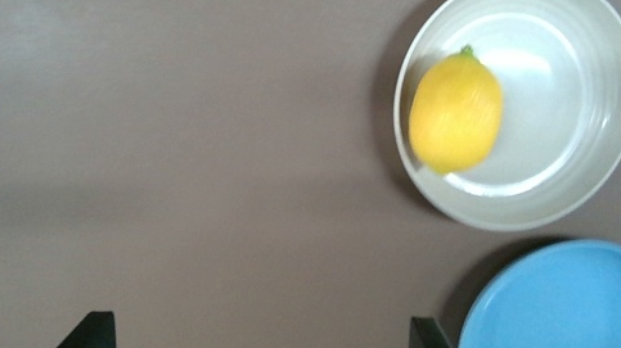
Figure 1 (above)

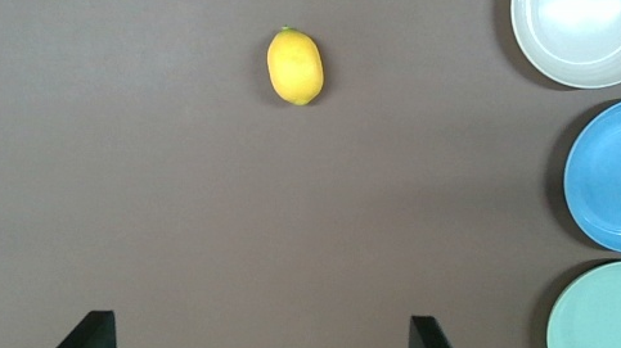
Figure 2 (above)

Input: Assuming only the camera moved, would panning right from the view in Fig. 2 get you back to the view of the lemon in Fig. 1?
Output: No.
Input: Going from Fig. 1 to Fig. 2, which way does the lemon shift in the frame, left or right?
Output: Left.
